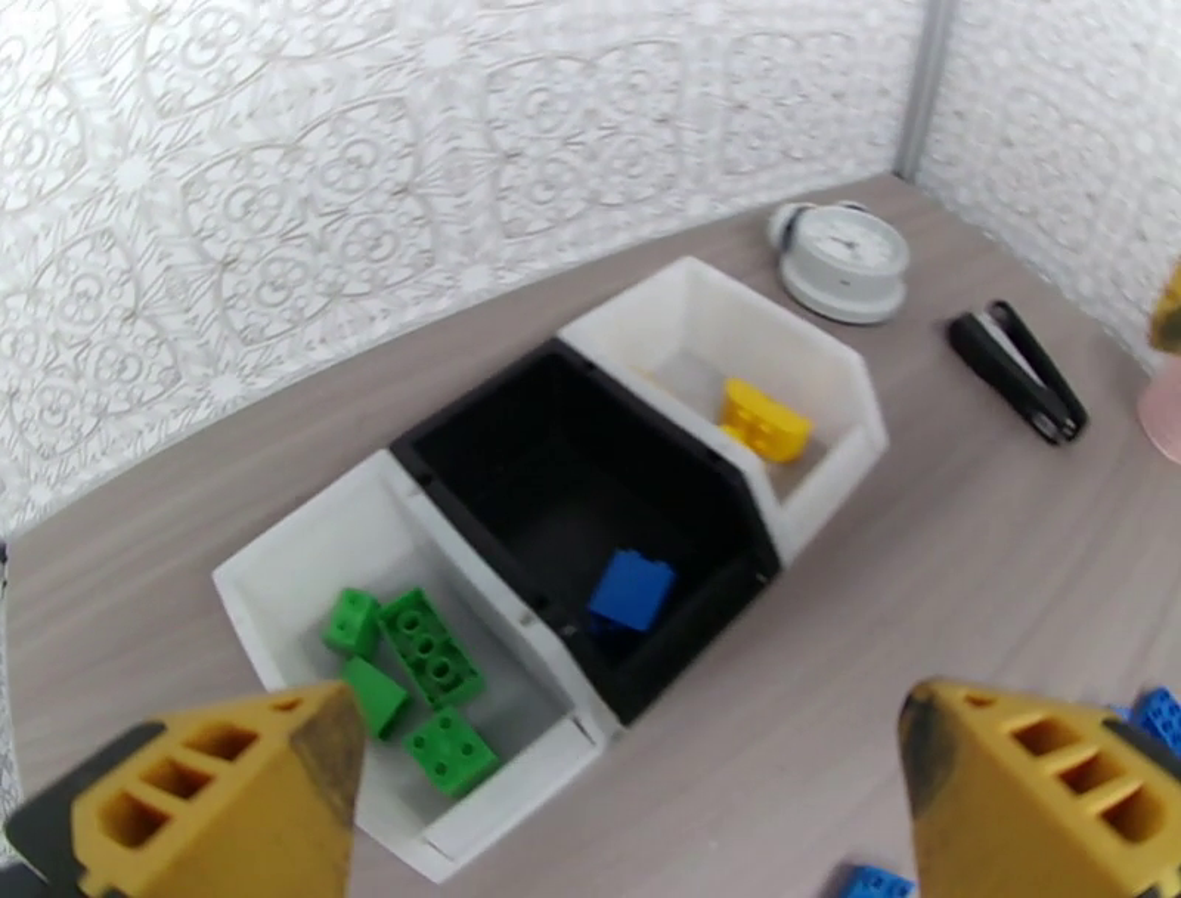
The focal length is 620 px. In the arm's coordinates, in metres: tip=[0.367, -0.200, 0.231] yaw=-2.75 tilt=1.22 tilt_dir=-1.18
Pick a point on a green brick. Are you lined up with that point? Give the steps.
Green brick: at (449, 749)
Going straight down, the gripper lands at: (618, 834)
Offset right in the picture ≈ -0.078 m
Offset up in the picture ≈ 0.033 m
Picture right, in the arm's axes = (cos(yaw), sin(yaw)) = (cos(-2.75), sin(-2.75)) = (-0.924, -0.382)
Picture up, in the arm's axes = (-sin(yaw), cos(yaw)) = (0.382, -0.924)
Move = offset right · picture right + offset up · picture up = -0.078 · (-0.924, -0.382) + 0.033 · (0.382, -0.924) = (0.085, -0.001) m
Target = tip + move = (0.367, -0.200) + (0.085, -0.001) = (0.452, -0.201) m
Length of the move = √(0.085² + (-0.001)²) = 0.085 m
Lined up (within 0.02 m)? 0.085 ≥ 0.02, so no
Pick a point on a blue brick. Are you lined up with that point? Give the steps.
Blue brick: at (634, 587)
Going straight down, the gripper lands at: (618, 834)
Offset right in the picture ≈ 0.007 m
Offset up in the picture ≈ 0.125 m
Picture right, in the arm's axes = (cos(yaw), sin(yaw)) = (cos(-2.75), sin(-2.75)) = (-0.924, -0.382)
Picture up, in the arm's axes = (-sin(yaw), cos(yaw)) = (0.382, -0.924)
Move = offset right · picture right + offset up · picture up = 0.007 · (-0.924, -0.382) + 0.125 · (0.382, -0.924) = (0.041, -0.118) m
Target = tip + move = (0.367, -0.200) + (0.041, -0.118) = (0.408, -0.318) m
Length of the move = √(0.041² + (-0.118)²) = 0.125 m
Lined up (within 0.02 m)? 0.125 ≥ 0.02, so no
